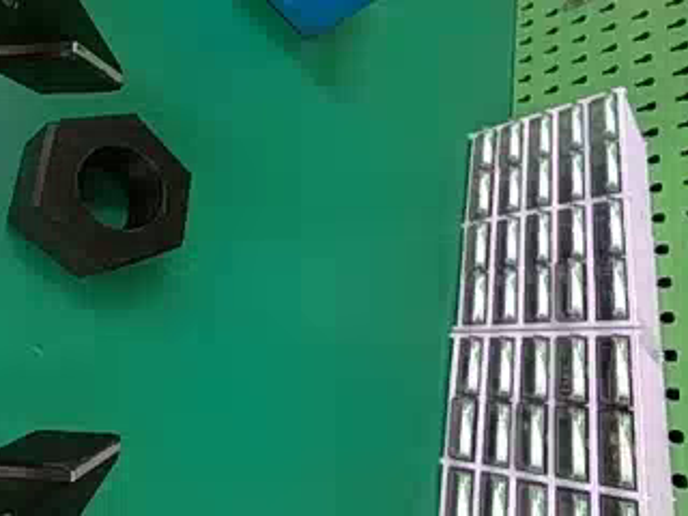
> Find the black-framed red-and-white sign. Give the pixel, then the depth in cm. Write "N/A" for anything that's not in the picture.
N/A
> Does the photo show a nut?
yes
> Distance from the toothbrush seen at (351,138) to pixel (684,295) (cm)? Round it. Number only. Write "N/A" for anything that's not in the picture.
N/A
